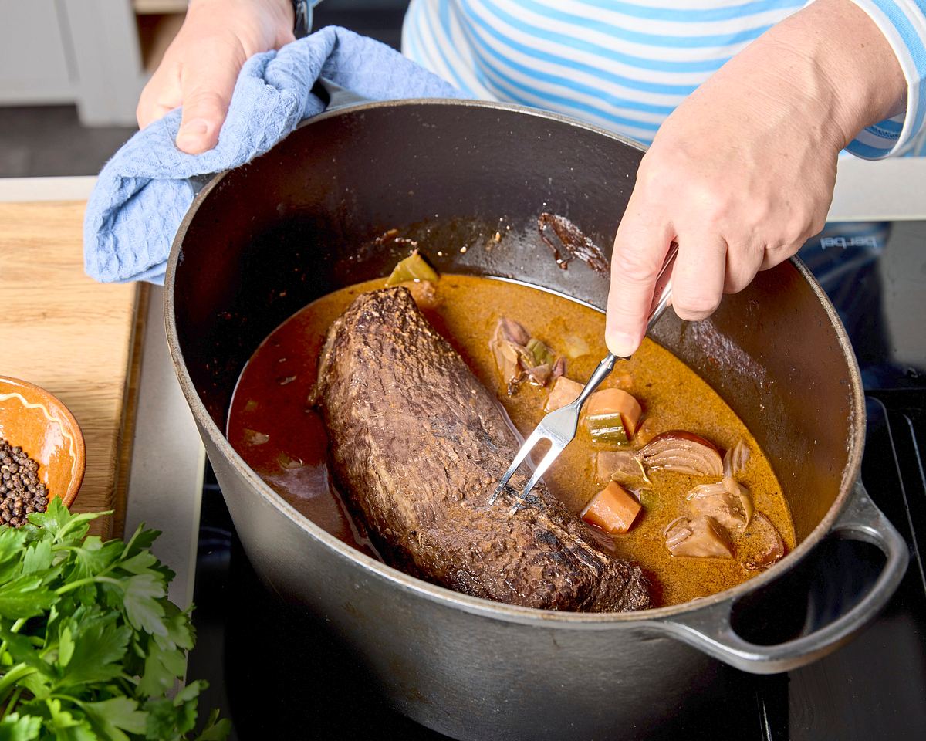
The actual length of the onion piece located at 682,454 is close to forty-one millimetres.
To grasp the onion piece located at 682,454, the gripper must open about twenty-one millimetres.
The carrot chunk located at 612,509 and the onion piece located at 682,454 sit about fifty-three millimetres from each other.
For the carrot chunk located at 612,509, the width is twenty-three millimetres.
